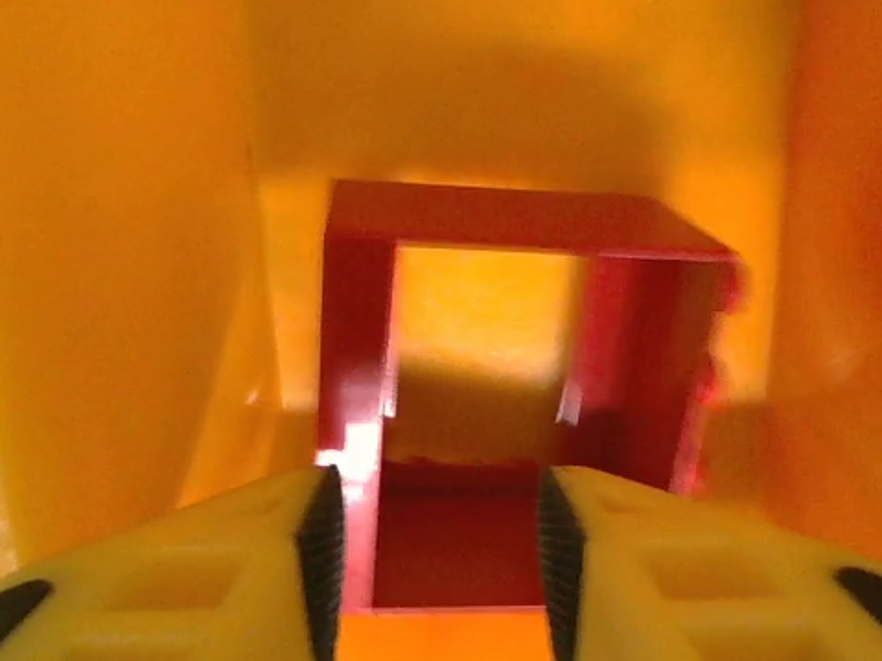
Query: up or down in the picture so the gripper points at the yellow bin seen at (133, 19)
Use a full sentence.
Result: Per the wrist feed, pointing the jaws at the yellow bin seen at (133, 19) needs a move up.
Query: Along the approach axis, how far is the yellow bin seen at (133, 19) ahead of the jaws? Use a full sentence.
Result: The forward offset of the yellow bin seen at (133, 19) from the gripper's fingertips along the tool axis is 2.4 cm.
Query: On which side, left or right, of the fingers is the yellow bin seen at (133, 19)? Use a full sentence.
Result: For alignment with the yellow bin seen at (133, 19), the direction of travel is left.
